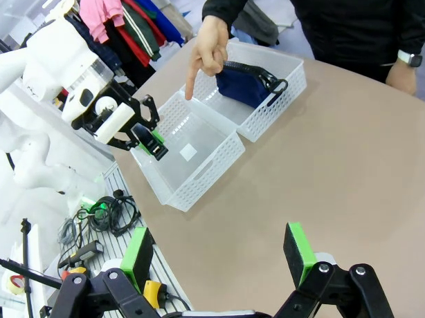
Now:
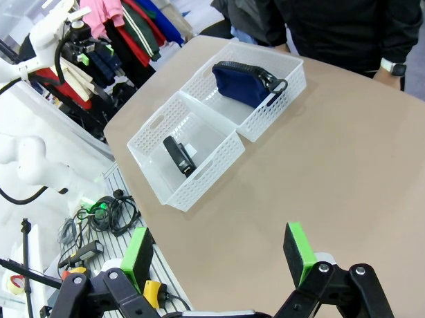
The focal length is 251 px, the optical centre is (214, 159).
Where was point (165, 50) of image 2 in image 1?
[165, 50]
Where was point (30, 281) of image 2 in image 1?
[30, 280]
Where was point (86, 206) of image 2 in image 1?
[86, 206]
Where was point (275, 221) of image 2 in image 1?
[275, 221]
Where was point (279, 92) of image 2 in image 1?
[280, 93]
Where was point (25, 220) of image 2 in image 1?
[25, 220]
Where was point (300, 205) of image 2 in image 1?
[300, 205]
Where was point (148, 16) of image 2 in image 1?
[148, 16]
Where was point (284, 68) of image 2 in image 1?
[284, 68]
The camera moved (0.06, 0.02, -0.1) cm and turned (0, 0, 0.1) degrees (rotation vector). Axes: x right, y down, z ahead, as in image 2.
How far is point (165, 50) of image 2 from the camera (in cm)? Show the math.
Match in image 1: (165, 50)
Lens distortion: too large to triangulate
Depth by eye ~ 283.7 cm
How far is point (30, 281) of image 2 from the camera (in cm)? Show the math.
Match in image 1: (30, 280)
Lens distortion: too large to triangulate
Depth by eye ~ 82.1 cm
